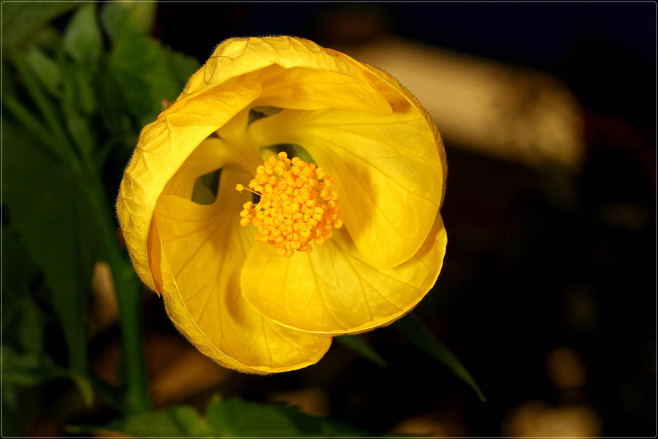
Question: Give your best guess for how wide the plant stem at (122,293) is. In millimetres, please. Format: JSON
Answer: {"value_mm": 4}

Question: What's the distance from my viewpoint to the yellow stamen cluster at (292,205)? In millimetres, please. Format: JSON
Answer: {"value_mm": 121}

Question: What depth does the camera see the plant stem at (122,293) at? In millimetres, please. Format: JSON
Answer: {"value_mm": 142}

Question: open gripper how much for the yellow stamen cluster at (292,205)? In millimetres, please. Format: JSON
Answer: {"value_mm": 15}

Question: For a 70mm opening, is the yellow flower at (348,171) narrow enough? Format: JSON
Answer: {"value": true}

Question: What's the z-distance of the yellow flower at (348,171) from the camera? In millimetres, please. Format: JSON
Answer: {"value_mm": 128}

